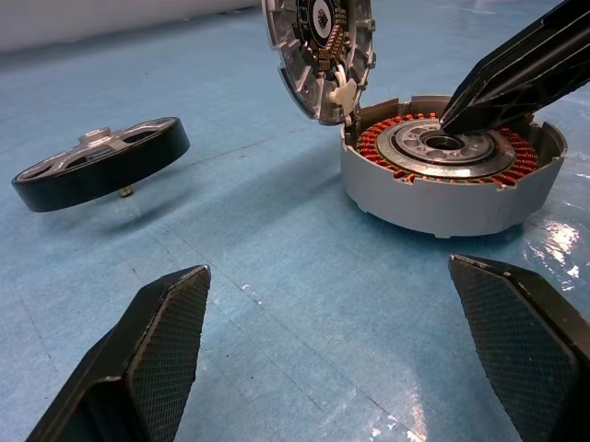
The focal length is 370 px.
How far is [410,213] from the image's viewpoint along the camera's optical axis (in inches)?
5.53

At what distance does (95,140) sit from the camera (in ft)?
0.582

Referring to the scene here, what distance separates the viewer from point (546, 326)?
0.065 m

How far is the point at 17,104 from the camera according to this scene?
322 mm

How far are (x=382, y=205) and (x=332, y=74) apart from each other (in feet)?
0.228

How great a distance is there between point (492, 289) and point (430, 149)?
3.60 inches

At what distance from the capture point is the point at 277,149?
23.0cm

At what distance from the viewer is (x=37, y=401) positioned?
4.54 inches

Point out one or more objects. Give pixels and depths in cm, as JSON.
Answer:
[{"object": "spoked rotor", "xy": [100, 170], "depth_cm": 15.2}]

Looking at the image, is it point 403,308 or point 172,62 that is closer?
point 403,308

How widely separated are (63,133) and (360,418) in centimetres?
28.3

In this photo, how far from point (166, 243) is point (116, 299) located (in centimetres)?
3.4

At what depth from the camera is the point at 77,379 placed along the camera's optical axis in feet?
0.197

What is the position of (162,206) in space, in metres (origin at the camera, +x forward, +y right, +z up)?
(0.189, -0.069, 0.009)

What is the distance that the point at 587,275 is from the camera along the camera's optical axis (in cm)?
14.6

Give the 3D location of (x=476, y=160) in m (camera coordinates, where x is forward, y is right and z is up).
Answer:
(0.150, 0.075, 0.026)

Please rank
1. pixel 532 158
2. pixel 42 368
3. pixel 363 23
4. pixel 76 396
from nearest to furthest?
1. pixel 76 396
2. pixel 42 368
3. pixel 532 158
4. pixel 363 23

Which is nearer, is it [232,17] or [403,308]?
[403,308]
